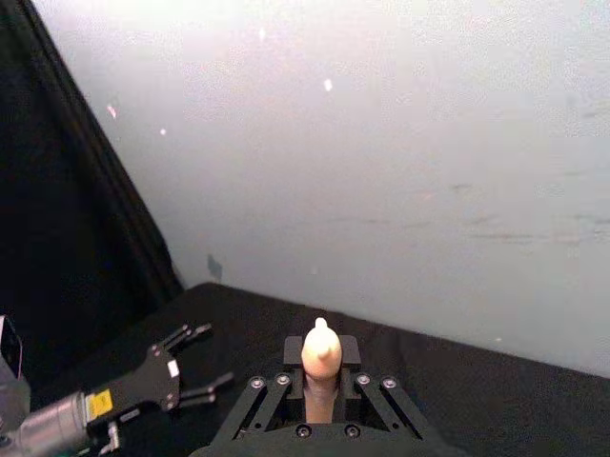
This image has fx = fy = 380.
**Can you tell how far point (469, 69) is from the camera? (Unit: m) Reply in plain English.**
It's 0.337 m away.

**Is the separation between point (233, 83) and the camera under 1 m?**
yep

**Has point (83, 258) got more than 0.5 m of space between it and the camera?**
yep

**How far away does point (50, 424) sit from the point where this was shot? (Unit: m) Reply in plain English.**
Around 0.358 m.

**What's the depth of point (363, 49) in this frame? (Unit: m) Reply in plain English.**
Close to 0.394 m.

